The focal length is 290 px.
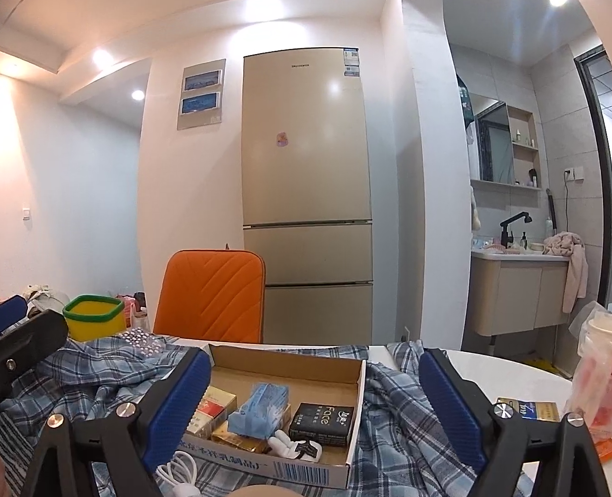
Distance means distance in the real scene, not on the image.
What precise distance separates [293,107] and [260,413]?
1.13 m

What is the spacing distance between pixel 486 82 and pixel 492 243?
45.70 inches

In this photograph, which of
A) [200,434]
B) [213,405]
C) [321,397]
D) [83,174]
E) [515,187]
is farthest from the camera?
[83,174]

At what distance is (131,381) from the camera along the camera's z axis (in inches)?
12.97

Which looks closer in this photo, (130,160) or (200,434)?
(200,434)

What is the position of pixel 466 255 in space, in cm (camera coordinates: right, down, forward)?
(72.6, 2.2, 114.8)

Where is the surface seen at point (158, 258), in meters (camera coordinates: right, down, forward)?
(-0.975, 0.048, 1.707)

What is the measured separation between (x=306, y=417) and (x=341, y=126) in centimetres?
107.0

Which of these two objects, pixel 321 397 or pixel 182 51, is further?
pixel 182 51

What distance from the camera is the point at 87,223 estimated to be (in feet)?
7.77

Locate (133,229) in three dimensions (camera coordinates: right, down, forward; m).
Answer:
(-2.125, -0.273, 3.039)

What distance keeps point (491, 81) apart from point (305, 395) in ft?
7.33

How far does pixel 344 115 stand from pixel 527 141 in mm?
1433

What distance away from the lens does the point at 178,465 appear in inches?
7.50

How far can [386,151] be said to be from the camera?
1.57 m

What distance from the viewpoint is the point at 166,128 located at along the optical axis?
1.64 metres

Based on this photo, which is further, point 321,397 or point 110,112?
point 110,112

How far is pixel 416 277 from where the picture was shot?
4.224ft

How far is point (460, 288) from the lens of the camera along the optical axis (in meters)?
1.16

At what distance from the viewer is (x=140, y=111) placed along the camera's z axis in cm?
256.9

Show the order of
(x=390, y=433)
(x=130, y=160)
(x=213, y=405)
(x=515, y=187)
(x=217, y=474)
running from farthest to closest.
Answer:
(x=130, y=160)
(x=515, y=187)
(x=213, y=405)
(x=390, y=433)
(x=217, y=474)

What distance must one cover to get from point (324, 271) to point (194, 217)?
3.193 feet

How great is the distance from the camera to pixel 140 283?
121.66 inches
